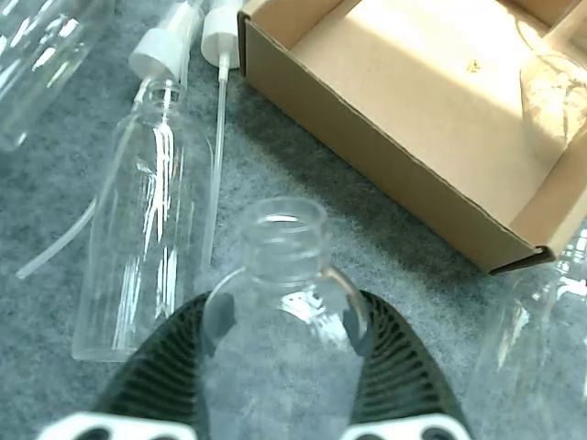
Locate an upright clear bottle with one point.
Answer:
(280, 276)

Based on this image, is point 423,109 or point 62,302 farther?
point 423,109

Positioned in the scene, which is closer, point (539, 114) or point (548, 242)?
point (548, 242)

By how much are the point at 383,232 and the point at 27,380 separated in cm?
15.4

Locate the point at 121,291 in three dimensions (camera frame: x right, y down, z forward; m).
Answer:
(-0.073, 0.028, 0.166)

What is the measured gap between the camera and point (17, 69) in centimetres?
19.6

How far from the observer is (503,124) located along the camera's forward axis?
211 millimetres

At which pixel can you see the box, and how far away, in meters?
[367, 156], 0.176 meters

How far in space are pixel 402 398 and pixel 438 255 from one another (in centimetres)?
11.3

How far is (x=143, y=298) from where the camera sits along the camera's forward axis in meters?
0.166

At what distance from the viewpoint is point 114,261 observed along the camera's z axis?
0.555ft

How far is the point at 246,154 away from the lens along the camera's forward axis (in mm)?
194

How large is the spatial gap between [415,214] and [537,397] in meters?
0.090

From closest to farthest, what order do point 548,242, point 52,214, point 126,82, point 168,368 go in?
point 168,368 → point 548,242 → point 52,214 → point 126,82

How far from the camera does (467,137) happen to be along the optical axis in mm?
207

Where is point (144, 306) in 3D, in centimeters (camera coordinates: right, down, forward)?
(-6.3, 3.4, 16.5)

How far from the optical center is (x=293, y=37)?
0.676 ft

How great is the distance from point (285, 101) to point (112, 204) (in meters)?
0.088

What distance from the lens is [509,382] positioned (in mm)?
172
